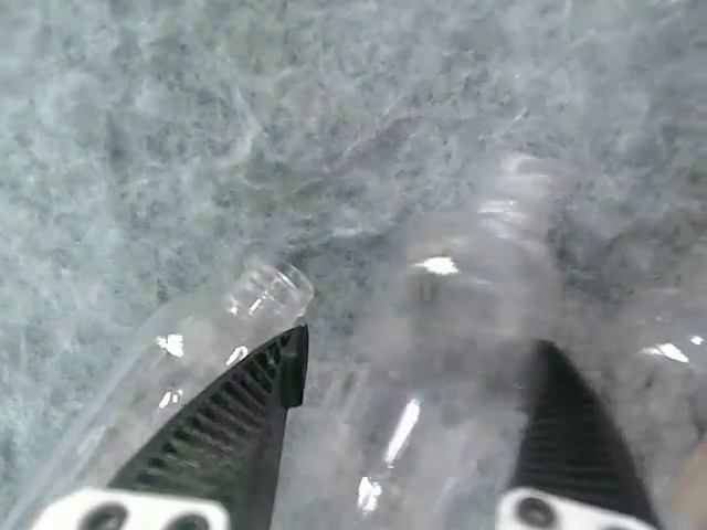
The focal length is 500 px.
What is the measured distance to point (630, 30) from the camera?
129 mm

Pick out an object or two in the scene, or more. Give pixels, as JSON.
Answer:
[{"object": "clear bottle", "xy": [442, 320]}]

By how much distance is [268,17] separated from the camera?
0.144m

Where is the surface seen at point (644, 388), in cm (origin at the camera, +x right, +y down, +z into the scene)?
(7.6, 3.3, 13.6)

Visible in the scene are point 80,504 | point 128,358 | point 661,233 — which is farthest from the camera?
point 128,358

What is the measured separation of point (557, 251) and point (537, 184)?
0.019 meters

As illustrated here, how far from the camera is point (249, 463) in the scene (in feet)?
0.302

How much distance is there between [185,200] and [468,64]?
0.092 metres

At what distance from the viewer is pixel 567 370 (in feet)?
0.381

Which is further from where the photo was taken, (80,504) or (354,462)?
(354,462)

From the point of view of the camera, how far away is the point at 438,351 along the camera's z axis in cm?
13.9

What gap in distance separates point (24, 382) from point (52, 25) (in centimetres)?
11.7

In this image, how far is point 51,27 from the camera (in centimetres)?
15.5

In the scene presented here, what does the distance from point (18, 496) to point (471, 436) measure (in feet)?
0.524

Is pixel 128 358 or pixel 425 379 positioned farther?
pixel 128 358

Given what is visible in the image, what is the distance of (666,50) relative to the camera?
128 mm

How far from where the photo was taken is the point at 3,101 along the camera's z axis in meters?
0.161

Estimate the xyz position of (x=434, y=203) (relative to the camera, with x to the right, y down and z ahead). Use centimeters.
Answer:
(2.0, -1.8, 14.1)
